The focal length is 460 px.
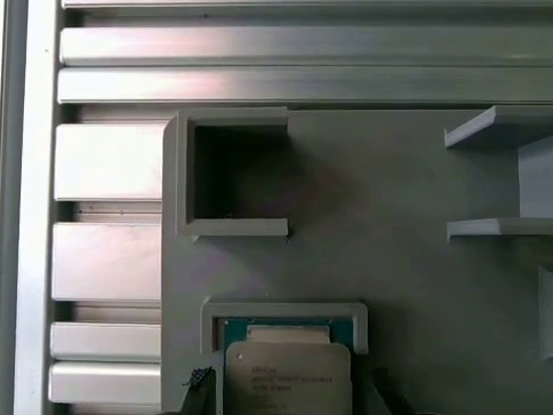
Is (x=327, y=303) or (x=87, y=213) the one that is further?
(x=87, y=213)

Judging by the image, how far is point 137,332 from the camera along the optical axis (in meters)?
0.177

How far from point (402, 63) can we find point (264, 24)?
0.191 ft

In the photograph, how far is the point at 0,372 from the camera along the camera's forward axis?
178 mm

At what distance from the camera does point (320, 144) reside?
174 mm

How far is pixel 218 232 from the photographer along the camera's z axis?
0.134m

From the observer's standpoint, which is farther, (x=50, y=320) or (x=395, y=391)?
(x=50, y=320)

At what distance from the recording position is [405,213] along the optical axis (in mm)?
172

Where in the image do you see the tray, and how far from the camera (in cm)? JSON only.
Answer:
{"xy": [401, 271], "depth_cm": 17.1}

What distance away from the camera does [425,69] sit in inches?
7.15

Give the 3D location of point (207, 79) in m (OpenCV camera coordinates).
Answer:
(-0.028, -0.052, 0.182)

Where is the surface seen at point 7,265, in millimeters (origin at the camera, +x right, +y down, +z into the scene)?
(-110, 24, 180)

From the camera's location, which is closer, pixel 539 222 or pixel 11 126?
pixel 539 222

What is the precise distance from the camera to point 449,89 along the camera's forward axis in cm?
18.1

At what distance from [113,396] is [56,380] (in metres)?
0.024

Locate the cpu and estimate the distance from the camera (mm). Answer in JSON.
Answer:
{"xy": [287, 401], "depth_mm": 154}

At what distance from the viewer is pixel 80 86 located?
0.598 ft

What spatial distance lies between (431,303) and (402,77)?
0.089 m

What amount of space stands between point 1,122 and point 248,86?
0.102 m
